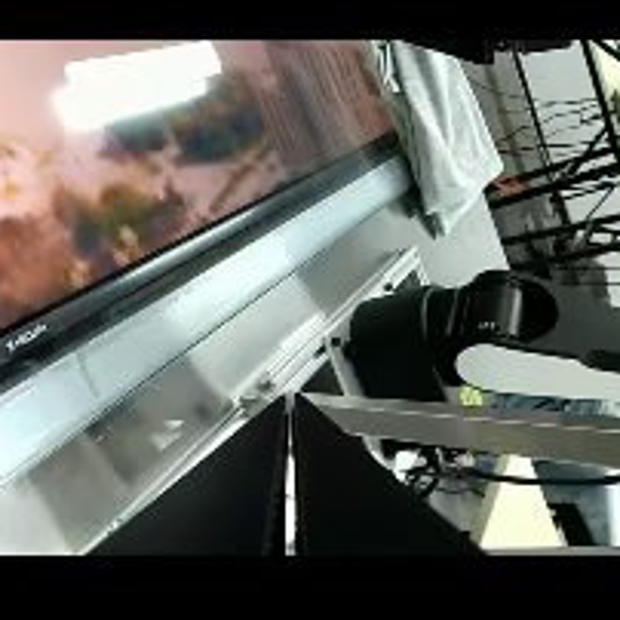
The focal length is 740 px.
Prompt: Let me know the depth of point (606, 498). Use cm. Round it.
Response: 119 cm

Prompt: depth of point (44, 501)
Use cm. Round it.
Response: 37 cm

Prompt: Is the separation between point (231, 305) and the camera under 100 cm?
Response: Yes

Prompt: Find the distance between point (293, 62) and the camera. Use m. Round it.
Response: 0.70 m

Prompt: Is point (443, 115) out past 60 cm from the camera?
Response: Yes

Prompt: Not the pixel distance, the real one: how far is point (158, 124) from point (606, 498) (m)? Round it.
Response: 0.99 m

